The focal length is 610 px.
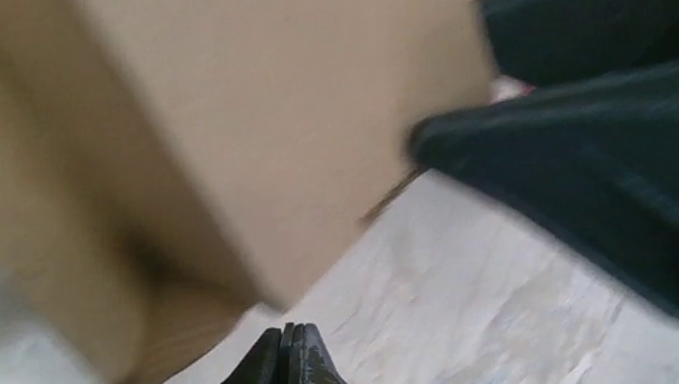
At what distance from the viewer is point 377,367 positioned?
24.2 centimetres

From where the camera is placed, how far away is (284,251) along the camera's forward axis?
0.13 metres

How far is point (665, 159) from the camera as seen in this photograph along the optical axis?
0.13m

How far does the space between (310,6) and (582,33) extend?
87 mm

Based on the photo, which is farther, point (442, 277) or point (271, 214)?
point (442, 277)

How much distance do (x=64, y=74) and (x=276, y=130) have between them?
0.04 metres

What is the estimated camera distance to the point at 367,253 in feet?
0.75

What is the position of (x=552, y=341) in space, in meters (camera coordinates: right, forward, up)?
(0.118, 0.338, -0.083)

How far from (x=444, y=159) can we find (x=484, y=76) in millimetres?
36

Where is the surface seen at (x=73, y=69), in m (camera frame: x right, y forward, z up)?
(-0.048, 0.111, 0.022)

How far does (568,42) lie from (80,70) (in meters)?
0.13

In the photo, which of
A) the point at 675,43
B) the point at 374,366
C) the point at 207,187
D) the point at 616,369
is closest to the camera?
the point at 207,187

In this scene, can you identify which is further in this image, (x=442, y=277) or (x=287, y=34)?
(x=442, y=277)

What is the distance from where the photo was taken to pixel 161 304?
0.15m

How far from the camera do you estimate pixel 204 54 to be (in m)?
0.11

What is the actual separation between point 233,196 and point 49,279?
43 mm

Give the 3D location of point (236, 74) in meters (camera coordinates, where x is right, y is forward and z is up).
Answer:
(-0.020, 0.118, 0.022)

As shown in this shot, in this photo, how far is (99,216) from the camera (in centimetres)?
13.7

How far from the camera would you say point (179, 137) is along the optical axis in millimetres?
112

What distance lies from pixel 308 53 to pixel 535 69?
83mm

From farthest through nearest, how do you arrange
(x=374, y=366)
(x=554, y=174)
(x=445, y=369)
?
(x=445, y=369) → (x=374, y=366) → (x=554, y=174)

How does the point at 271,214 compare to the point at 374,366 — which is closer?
the point at 271,214

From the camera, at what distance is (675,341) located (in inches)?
18.45
